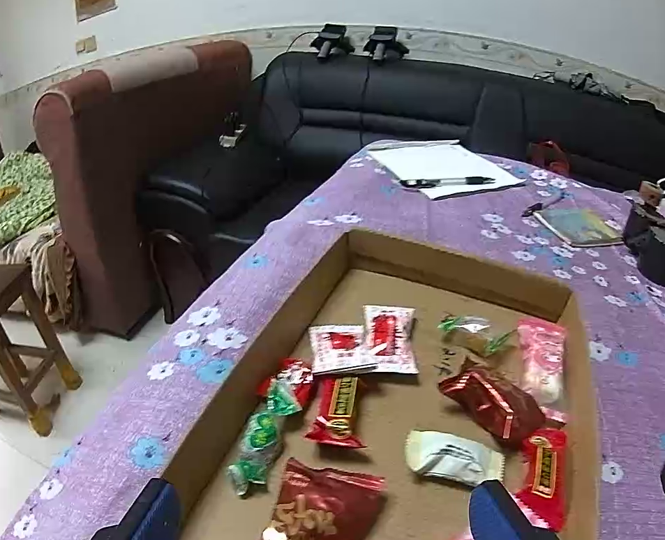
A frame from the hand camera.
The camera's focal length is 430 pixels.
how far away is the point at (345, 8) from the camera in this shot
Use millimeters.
Somewhere near 1527 millimeters.
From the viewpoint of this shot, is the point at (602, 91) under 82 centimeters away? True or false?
false
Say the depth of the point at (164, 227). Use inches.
50.9 inches from the camera.
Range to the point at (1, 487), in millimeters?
Around 879 millimeters.
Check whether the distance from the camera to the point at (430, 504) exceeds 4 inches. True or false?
true
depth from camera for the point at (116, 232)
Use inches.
Estimated at 48.2 inches.
